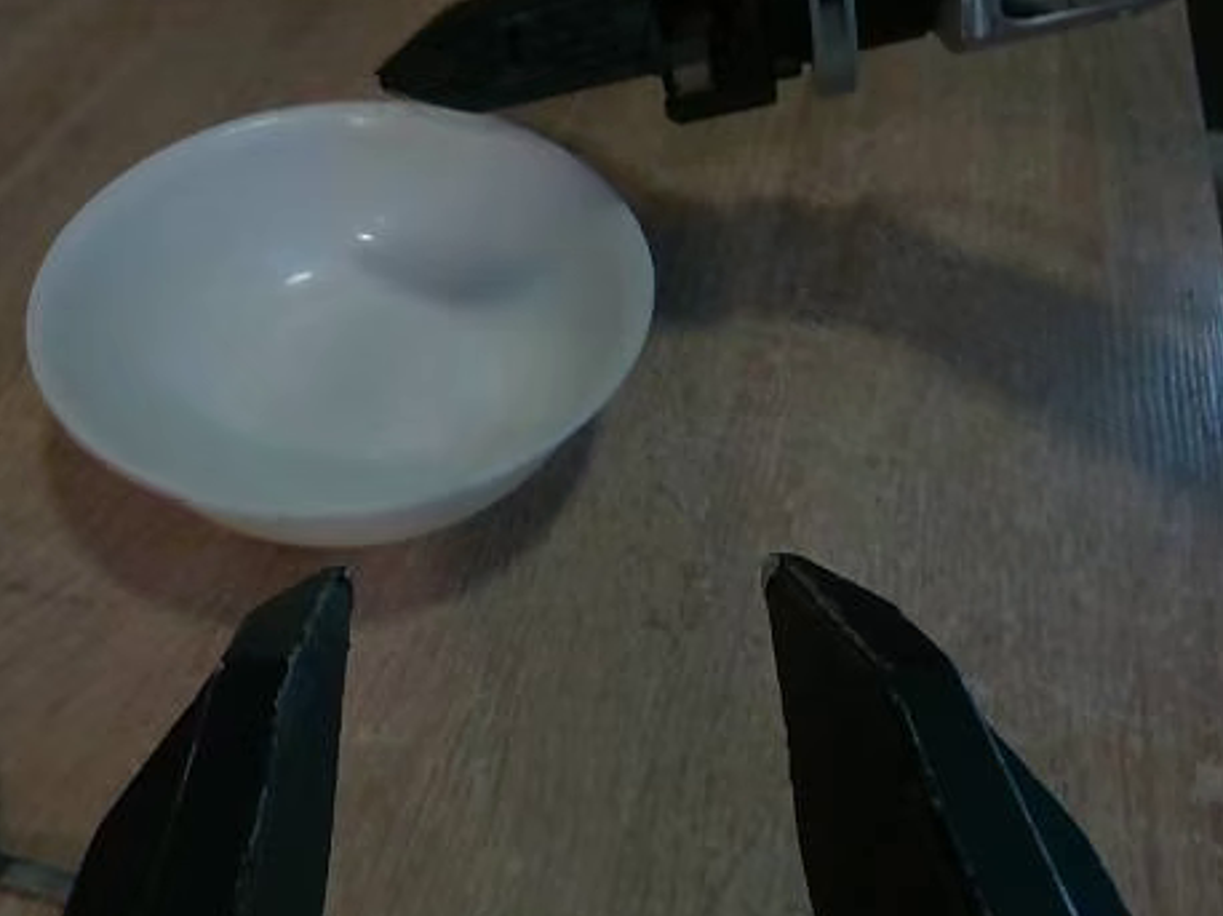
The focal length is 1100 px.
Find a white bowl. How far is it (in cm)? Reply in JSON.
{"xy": [332, 319], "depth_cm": 31.4}
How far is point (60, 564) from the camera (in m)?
0.268
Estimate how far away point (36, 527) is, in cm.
27.6
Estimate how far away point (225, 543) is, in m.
0.274
